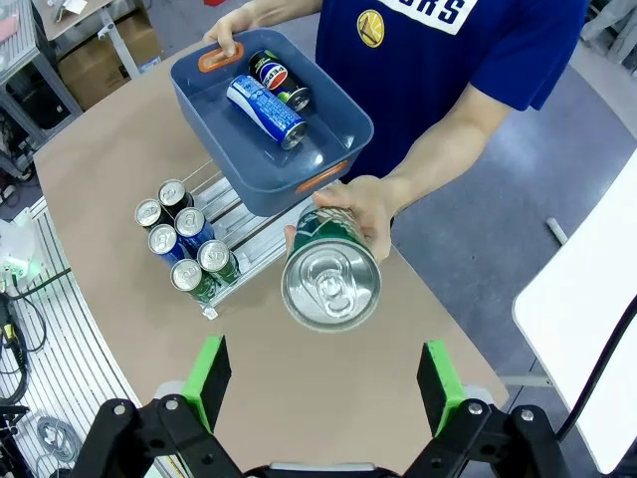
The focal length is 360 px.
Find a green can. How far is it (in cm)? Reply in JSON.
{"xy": [189, 279], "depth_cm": 53.6}
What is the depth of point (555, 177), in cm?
182.3
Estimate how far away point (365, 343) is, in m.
0.654
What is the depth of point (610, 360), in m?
0.663
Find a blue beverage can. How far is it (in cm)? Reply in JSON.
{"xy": [193, 228], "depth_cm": 56.2}
